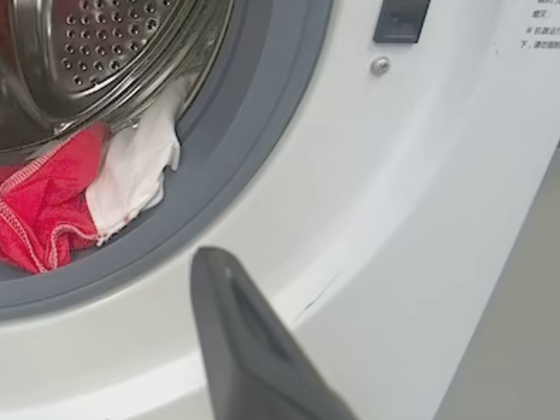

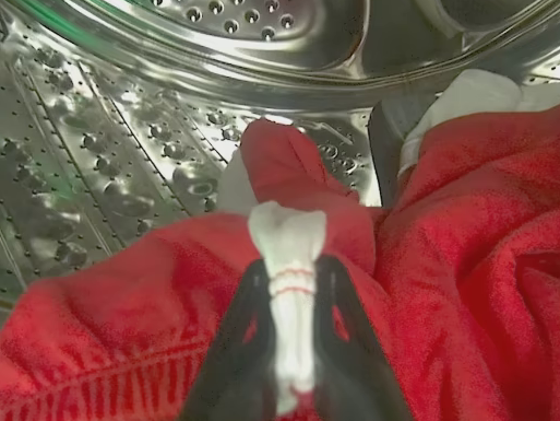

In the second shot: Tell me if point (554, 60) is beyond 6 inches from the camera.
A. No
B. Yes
B.
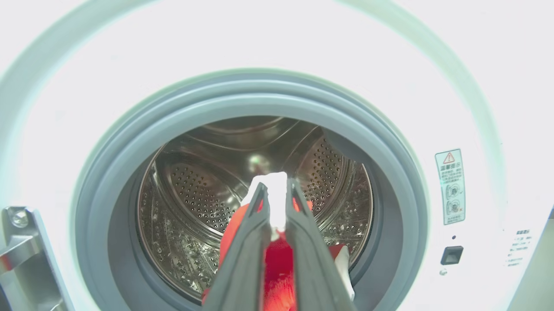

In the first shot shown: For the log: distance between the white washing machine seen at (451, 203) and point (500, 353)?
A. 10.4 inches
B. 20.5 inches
B.
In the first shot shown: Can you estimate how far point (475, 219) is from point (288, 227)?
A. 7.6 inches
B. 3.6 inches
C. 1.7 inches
B.
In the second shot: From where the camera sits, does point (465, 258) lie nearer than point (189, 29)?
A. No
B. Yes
B.
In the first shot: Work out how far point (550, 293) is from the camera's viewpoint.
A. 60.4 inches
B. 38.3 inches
B.
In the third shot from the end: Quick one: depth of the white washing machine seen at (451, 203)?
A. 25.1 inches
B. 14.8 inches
B.
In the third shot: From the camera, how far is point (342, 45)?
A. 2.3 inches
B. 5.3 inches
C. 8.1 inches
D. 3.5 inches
B.
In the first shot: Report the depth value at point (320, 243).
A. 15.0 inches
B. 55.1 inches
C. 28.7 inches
A.
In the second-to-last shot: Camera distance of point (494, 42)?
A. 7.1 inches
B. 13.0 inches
B.
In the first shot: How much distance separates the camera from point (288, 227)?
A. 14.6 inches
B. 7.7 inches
A.
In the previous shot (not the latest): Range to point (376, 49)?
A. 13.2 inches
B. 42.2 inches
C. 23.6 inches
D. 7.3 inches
A.
